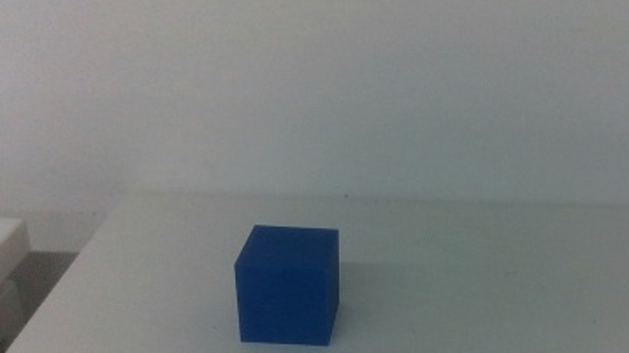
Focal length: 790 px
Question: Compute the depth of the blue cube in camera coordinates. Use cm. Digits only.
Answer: 43.2

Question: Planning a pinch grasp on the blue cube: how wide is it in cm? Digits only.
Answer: 5.5

